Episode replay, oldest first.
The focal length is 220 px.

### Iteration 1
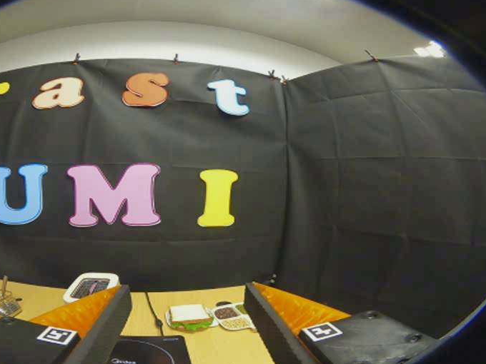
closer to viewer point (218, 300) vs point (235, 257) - Point (218, 300).

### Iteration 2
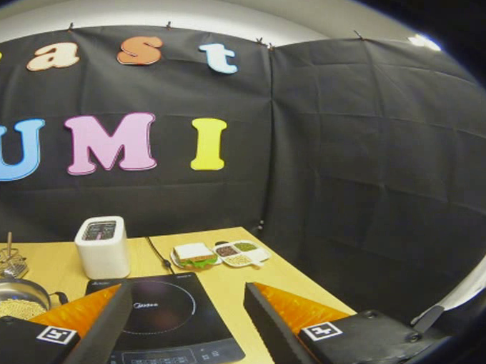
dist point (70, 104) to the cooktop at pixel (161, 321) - 94.2 cm.
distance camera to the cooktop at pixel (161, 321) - 29.3 cm.
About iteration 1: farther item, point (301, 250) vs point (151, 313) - Point (301, 250).
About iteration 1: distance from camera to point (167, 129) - 84.9 cm.
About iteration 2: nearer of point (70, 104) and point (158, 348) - Point (158, 348).
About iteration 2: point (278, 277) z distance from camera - 54.1 cm.
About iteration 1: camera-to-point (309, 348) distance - 5.7 cm.
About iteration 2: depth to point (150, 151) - 85.2 cm.
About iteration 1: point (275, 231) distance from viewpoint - 106.5 cm.
